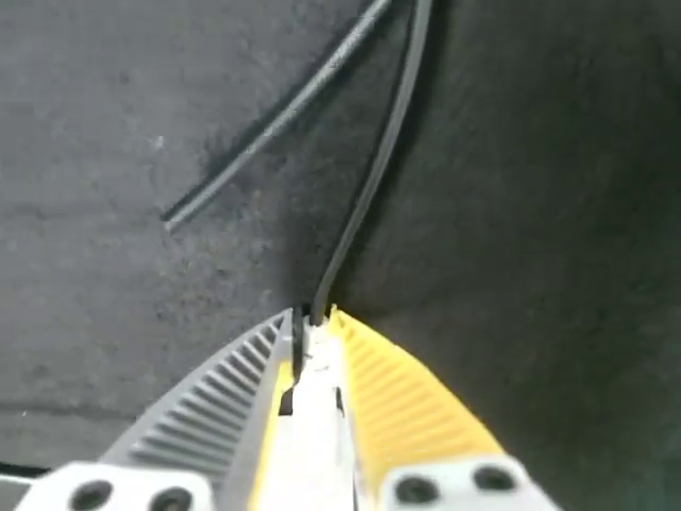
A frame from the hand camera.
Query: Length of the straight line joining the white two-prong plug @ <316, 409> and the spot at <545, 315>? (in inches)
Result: 2.4 inches
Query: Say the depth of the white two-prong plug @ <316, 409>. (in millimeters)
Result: 119 millimeters
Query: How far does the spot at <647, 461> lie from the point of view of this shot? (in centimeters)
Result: 15.3 centimeters
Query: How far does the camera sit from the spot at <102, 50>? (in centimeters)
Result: 9.0 centimeters
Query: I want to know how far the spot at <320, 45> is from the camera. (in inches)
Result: 3.5 inches
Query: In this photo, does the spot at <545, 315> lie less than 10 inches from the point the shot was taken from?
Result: yes
